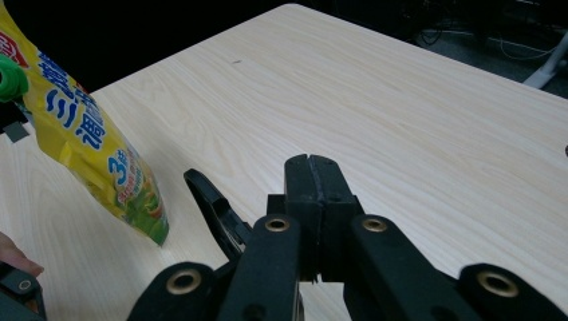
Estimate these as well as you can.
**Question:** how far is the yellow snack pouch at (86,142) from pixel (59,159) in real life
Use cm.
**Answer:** 2.3 cm

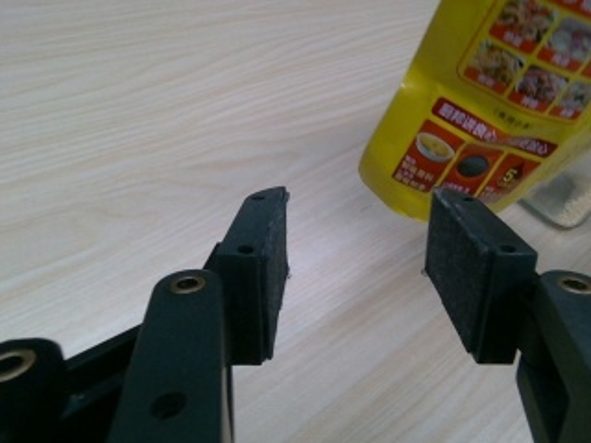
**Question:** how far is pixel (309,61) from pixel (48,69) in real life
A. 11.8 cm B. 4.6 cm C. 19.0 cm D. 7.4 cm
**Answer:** C

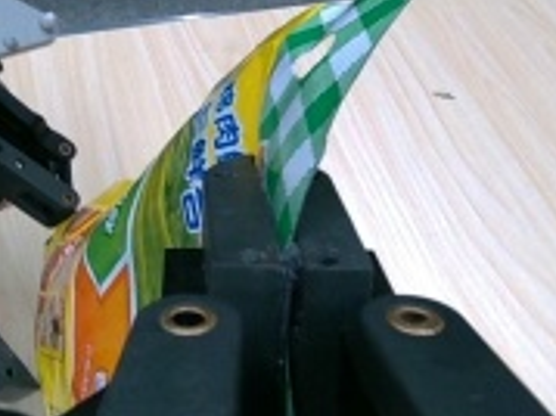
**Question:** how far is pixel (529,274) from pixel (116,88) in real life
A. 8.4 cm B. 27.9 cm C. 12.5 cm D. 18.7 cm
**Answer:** B

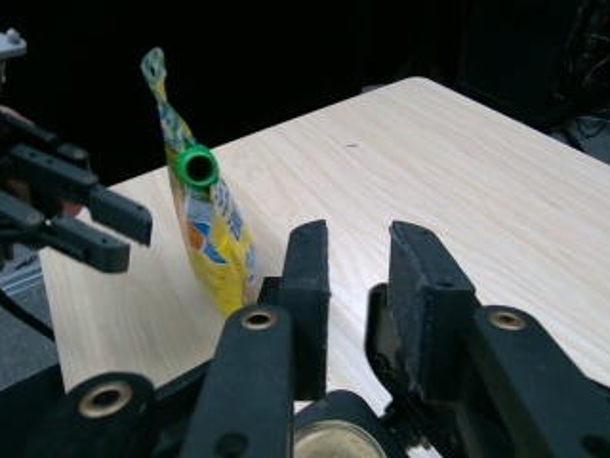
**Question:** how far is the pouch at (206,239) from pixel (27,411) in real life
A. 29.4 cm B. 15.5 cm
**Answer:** A

